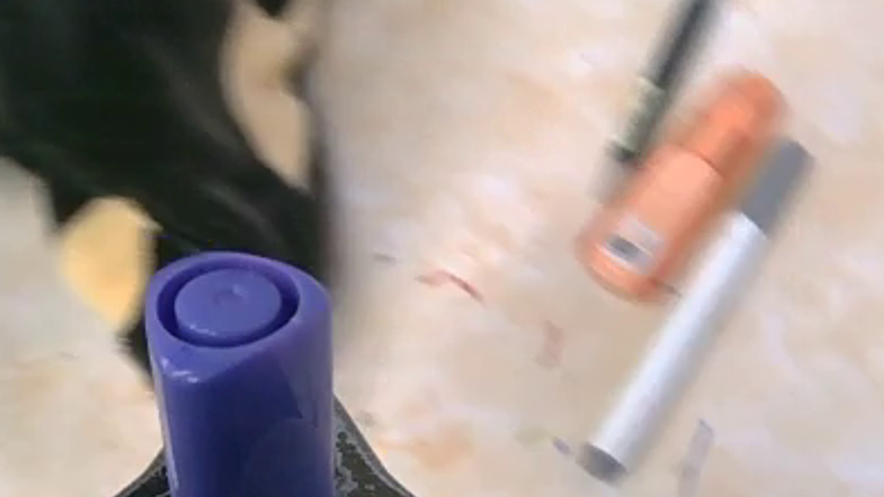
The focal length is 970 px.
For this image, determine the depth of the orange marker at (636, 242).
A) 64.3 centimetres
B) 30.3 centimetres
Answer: B
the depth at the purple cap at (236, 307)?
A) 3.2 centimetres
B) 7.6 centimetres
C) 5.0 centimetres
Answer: B
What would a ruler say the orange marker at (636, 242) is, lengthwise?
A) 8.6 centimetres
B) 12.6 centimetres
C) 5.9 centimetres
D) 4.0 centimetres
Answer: A
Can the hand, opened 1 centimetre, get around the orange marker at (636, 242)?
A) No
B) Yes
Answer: A
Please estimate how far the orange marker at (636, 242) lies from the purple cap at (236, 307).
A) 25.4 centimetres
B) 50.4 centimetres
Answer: A
